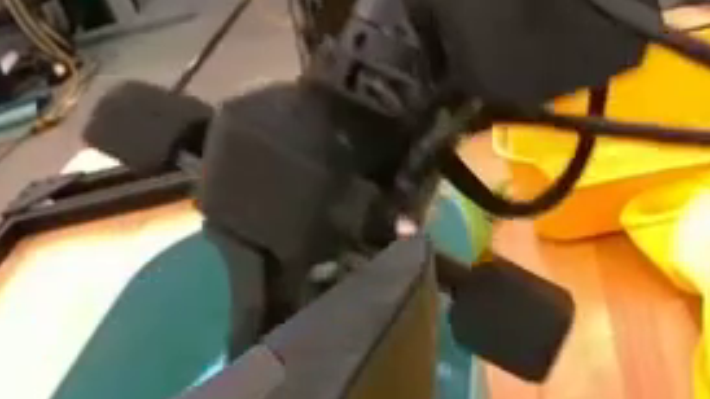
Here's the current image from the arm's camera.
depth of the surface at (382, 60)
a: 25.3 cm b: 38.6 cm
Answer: a
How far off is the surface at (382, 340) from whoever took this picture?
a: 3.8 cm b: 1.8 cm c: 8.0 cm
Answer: c
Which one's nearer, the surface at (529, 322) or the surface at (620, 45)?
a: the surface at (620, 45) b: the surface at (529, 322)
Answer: a
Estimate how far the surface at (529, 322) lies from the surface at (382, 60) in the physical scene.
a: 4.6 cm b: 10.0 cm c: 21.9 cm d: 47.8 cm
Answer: b
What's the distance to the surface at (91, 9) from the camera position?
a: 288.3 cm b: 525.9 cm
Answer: b
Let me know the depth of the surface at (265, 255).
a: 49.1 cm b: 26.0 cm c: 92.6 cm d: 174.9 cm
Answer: b
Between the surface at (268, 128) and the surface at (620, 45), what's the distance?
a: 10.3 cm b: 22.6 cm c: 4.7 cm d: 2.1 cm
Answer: a
